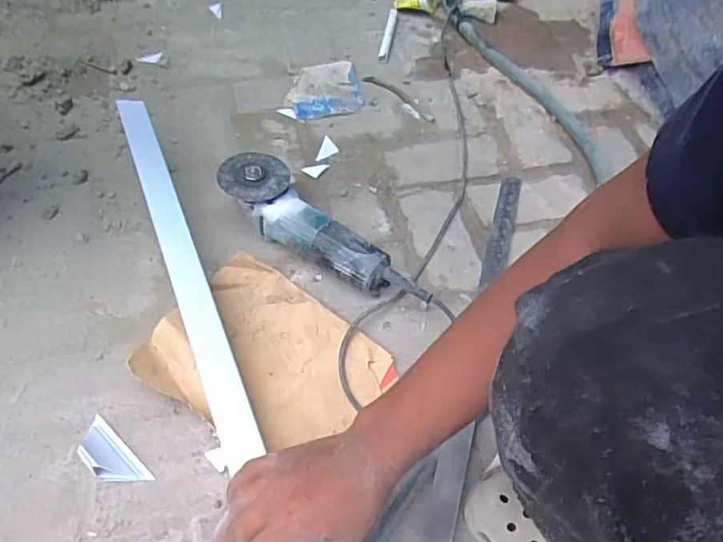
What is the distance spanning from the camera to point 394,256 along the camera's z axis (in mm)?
814

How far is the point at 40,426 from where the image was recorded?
0.656 m

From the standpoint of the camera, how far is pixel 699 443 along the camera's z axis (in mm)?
194

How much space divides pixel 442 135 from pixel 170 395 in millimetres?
591

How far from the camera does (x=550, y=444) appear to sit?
0.233m

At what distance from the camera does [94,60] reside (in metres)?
1.072

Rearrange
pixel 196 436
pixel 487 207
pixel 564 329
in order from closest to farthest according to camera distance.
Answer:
1. pixel 564 329
2. pixel 196 436
3. pixel 487 207

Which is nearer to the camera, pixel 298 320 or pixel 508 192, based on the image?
pixel 298 320

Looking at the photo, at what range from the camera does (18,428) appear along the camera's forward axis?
65.4cm

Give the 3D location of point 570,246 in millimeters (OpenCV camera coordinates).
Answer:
(151, -17, 430)

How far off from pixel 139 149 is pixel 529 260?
0.619m

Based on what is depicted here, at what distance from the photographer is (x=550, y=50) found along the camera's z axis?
112.8cm

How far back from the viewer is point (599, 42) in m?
1.148

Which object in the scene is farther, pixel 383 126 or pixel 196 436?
pixel 383 126

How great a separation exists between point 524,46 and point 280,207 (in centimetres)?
63.1

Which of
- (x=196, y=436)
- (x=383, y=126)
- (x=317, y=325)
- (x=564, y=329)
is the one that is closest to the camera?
(x=564, y=329)

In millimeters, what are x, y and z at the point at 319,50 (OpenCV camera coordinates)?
(-79, -413, 1111)

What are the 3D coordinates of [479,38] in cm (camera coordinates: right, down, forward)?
(21.9, -43.2, 111.8)

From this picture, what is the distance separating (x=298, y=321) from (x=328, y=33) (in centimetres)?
67.3

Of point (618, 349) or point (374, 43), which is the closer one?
point (618, 349)

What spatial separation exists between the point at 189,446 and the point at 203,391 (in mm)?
63

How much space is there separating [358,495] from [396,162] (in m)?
0.603

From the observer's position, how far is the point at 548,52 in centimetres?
112.3
